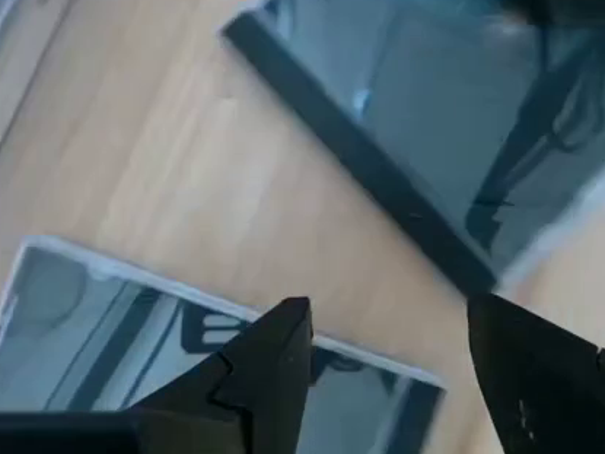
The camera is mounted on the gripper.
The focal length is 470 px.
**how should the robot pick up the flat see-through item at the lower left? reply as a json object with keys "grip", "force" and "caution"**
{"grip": "pinch it by opposite edges", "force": "light", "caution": "don't bend it or scrape the clear face"}

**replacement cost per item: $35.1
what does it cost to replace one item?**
$35.1

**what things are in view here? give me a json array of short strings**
["flat clear cases with dark strips", "light wooden surface", "black gripper fingers"]

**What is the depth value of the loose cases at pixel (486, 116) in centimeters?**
about 15.7 cm

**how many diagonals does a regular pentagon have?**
a regular pentagon has five diagonals.

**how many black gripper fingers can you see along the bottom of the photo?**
two

